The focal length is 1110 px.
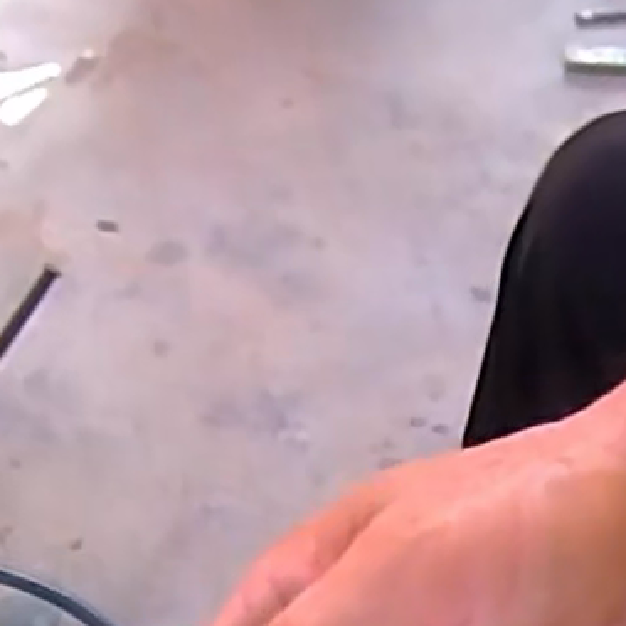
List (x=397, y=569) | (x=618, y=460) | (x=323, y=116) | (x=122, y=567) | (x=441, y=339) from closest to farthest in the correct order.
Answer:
(x=397, y=569)
(x=618, y=460)
(x=122, y=567)
(x=441, y=339)
(x=323, y=116)

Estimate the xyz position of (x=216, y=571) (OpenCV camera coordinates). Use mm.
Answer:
(-72, 194, 838)

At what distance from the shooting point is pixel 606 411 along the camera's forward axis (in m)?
0.249

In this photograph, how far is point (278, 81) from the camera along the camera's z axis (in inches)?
45.35

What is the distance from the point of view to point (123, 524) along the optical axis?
880 mm

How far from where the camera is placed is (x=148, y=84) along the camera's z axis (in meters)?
1.152

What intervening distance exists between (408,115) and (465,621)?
98.7 centimetres

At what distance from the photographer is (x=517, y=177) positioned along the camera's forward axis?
105.7 cm

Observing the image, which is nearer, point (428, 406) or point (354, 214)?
point (428, 406)

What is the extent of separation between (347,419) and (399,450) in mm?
50

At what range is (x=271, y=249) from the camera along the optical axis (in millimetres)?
1033

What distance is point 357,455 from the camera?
0.902 metres

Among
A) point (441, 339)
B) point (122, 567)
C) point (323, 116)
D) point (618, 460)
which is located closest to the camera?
point (618, 460)

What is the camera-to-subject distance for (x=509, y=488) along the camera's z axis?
225mm

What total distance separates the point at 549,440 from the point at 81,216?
87.4 centimetres

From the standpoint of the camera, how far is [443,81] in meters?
1.179

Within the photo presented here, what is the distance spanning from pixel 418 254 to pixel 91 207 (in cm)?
31.1

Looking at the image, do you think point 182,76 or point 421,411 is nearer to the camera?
point 421,411

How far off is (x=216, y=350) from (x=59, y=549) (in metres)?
0.213

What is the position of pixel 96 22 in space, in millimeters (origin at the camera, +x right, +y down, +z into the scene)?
(-232, -313, 1232)

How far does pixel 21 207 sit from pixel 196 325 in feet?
0.721

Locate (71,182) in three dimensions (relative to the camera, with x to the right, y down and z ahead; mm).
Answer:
(-230, -125, 1092)

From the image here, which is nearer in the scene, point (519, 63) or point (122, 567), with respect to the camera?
point (122, 567)
